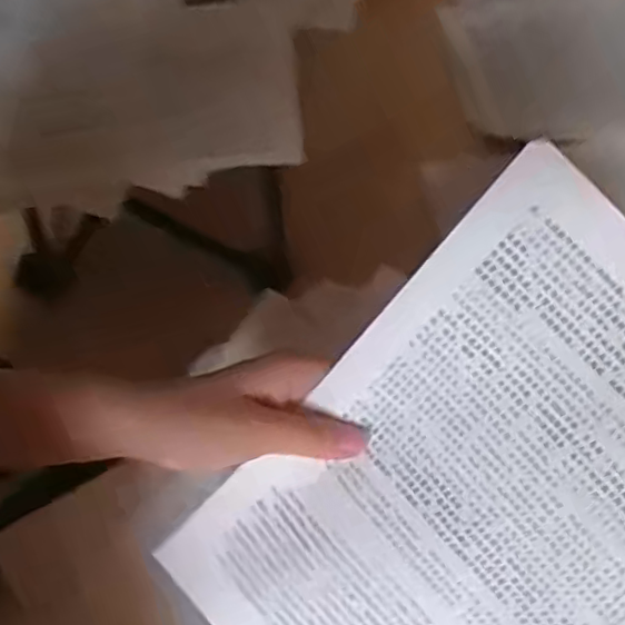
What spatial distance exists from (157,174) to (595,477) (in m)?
0.32

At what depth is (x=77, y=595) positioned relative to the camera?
1.375ft

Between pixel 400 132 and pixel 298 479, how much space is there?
69.5 centimetres

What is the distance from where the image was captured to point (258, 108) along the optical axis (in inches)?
17.81

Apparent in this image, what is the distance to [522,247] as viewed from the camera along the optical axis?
11.17 inches

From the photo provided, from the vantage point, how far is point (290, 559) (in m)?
0.32

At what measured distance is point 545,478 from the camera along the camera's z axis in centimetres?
28.1

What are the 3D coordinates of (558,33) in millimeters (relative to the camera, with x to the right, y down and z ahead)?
(332, -364, 923)

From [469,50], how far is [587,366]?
711 millimetres

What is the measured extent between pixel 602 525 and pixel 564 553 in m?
0.02

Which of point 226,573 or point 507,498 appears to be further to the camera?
point 226,573

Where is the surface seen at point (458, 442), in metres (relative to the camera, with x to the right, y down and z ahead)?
(0.068, 0.061, 0.301)

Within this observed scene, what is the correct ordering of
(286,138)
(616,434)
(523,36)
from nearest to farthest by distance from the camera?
(616,434)
(286,138)
(523,36)

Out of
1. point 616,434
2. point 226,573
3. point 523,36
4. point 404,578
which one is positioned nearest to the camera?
point 616,434

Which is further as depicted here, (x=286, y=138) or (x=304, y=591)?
(x=286, y=138)

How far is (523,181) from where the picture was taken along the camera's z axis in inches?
10.95

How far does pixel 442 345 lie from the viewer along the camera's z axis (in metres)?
0.30

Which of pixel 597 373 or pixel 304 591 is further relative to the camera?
pixel 304 591

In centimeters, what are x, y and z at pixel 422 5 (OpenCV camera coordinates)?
(14.1, -36.7, 88.1)

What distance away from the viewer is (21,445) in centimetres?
37.2

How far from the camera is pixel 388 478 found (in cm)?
31.0

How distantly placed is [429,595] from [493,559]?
0.04 metres

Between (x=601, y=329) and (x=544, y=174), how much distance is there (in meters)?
0.07
